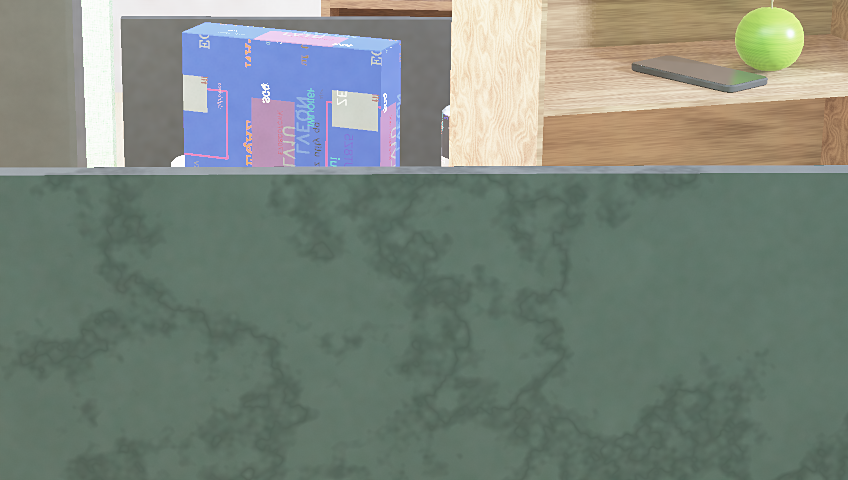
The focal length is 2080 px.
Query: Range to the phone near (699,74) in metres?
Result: 2.20
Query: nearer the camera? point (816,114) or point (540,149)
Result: point (540,149)
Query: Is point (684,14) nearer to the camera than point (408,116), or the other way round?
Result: point (684,14)
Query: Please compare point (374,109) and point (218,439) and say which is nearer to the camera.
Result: point (218,439)
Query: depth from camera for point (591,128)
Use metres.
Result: 2.38
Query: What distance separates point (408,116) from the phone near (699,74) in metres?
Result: 0.77
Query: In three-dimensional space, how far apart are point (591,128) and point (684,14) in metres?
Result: 0.17
